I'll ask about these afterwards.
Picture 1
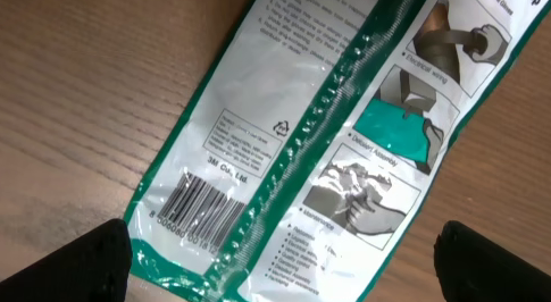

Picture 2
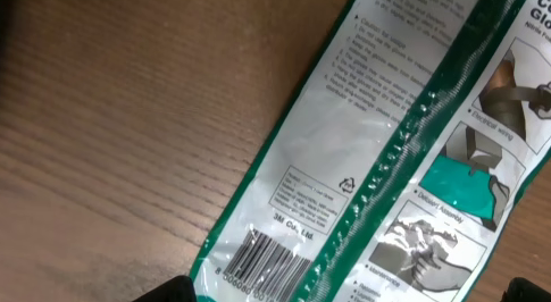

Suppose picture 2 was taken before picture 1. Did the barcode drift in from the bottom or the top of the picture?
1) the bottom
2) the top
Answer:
1) the bottom
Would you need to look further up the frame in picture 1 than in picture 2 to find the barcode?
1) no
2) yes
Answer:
2) yes
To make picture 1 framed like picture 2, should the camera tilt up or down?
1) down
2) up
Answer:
2) up
